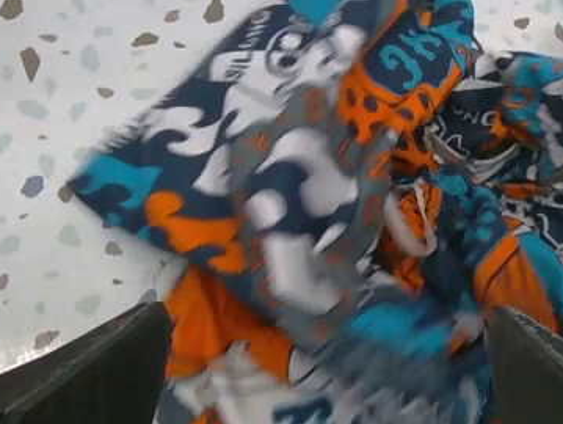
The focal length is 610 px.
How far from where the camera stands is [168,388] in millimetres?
373

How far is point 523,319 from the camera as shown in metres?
0.125

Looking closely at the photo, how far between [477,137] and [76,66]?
28.5cm

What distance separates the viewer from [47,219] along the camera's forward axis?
1.341 ft

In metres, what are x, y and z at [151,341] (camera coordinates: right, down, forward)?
(-0.029, 0.029, 0.141)

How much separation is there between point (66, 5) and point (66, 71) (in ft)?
0.179

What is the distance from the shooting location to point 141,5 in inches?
18.61

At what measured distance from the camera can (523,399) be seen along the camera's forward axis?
0.117 meters

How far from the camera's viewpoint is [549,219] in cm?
41.9

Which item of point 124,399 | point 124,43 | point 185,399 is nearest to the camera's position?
point 124,399

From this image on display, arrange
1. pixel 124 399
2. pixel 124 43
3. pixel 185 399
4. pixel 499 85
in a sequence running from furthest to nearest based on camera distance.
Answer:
pixel 124 43
pixel 499 85
pixel 185 399
pixel 124 399

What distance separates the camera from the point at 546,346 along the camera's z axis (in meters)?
0.107

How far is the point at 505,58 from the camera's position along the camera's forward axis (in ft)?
1.313

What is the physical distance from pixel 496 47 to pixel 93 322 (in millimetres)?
392

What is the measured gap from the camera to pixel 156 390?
0.476 feet

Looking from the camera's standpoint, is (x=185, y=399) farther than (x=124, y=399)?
Yes

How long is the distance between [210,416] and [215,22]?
11.37 inches

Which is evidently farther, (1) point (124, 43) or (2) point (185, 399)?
(1) point (124, 43)

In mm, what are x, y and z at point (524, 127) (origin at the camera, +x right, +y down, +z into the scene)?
(164, -57, 396)

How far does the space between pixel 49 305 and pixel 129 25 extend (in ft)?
0.685

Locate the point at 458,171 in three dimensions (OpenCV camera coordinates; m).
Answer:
(0.121, -0.027, 0.407)

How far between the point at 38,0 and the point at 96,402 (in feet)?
1.371

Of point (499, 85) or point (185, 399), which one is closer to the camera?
point (185, 399)
